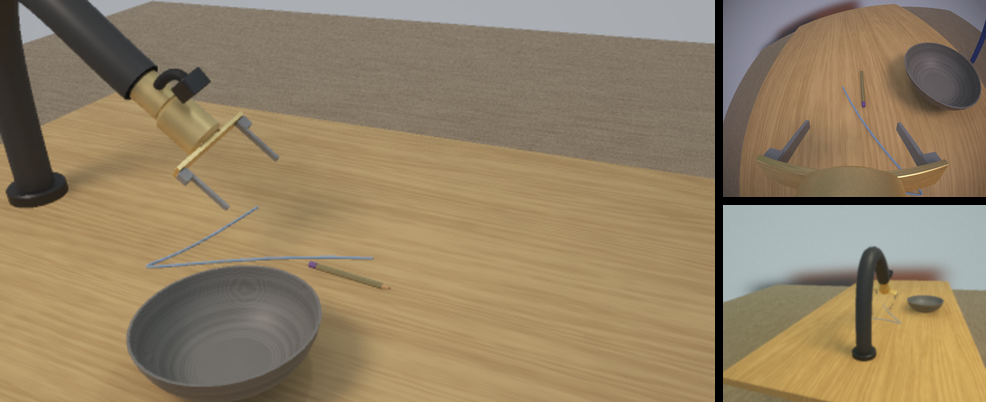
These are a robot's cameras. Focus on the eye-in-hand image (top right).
1. depth check: the point at [874, 119] vs the point at [866, 74], which is farther
The point at [866, 74].
2. What depth would a depth sensor at the camera report for the bowl at [942, 76]? No need to be exact.
243 mm.
3. Find the real distance, not the image one, between the pencil at [862, 89] and the bowl at [942, 76]. No need to be exact.
219 mm.
